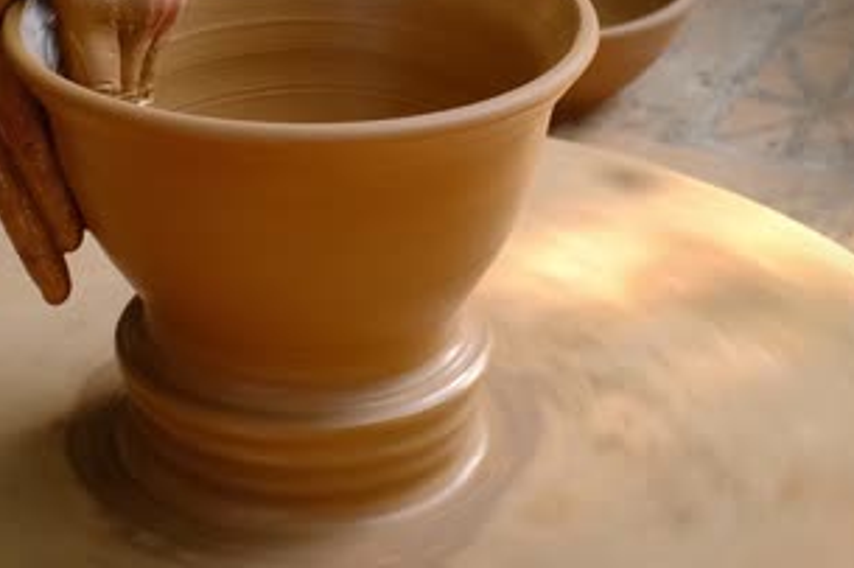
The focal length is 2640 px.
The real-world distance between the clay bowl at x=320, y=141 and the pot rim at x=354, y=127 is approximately 1.4 centimetres.
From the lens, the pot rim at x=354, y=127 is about 101.8 centimetres away.
